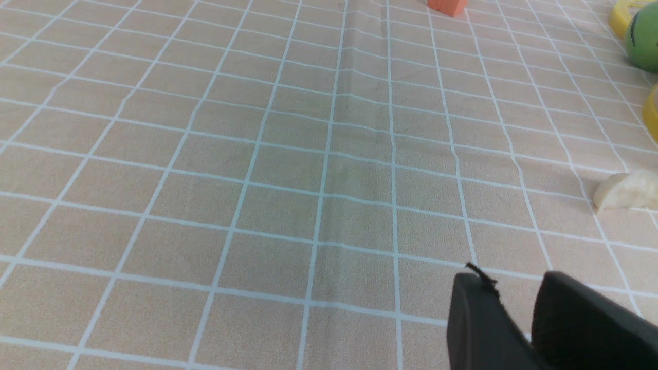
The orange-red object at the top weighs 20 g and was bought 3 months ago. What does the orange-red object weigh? The orange-red object weighs 20 g.
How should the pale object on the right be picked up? Gently, with a light grip.
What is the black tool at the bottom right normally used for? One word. Gripping
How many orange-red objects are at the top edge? There is one orange-red object at the top edge.
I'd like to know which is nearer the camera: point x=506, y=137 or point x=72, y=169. Point x=72, y=169
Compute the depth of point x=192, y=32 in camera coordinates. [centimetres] Roughly 41.4 cm
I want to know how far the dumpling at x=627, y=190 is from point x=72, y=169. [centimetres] Roughly 38.2 cm
